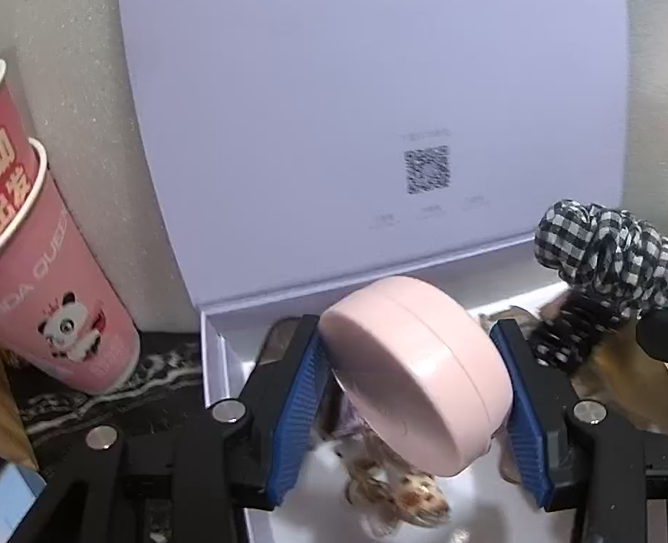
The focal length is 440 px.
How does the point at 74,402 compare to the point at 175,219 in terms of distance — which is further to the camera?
the point at 74,402

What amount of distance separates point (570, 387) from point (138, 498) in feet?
0.303

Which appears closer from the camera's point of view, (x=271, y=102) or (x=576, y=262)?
(x=576, y=262)

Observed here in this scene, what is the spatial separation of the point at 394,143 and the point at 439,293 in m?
0.096

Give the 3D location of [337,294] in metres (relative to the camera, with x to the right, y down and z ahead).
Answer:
(0.002, 0.011, 0.202)

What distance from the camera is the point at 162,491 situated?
7.4cm

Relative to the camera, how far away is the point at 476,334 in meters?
0.087

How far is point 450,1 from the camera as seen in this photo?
143mm

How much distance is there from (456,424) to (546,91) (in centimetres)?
15.5

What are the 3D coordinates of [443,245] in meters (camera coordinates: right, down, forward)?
(0.050, -0.011, 0.196)

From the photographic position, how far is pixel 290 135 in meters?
0.164

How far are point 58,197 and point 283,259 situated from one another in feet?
0.358

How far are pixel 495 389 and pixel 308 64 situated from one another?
12.9 centimetres

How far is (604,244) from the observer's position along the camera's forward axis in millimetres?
113

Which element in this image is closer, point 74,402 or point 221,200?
point 221,200

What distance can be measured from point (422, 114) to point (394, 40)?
3.2cm

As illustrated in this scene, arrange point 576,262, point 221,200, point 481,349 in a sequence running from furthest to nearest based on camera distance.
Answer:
1. point 221,200
2. point 576,262
3. point 481,349

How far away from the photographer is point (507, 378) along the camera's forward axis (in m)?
0.088

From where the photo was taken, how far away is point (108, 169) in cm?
17.8

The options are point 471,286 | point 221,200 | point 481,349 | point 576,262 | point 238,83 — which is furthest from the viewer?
point 471,286

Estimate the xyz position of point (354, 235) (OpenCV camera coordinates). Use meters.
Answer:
(0.009, -0.015, 0.188)

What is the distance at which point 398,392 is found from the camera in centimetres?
8.9

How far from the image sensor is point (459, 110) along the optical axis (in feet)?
0.545
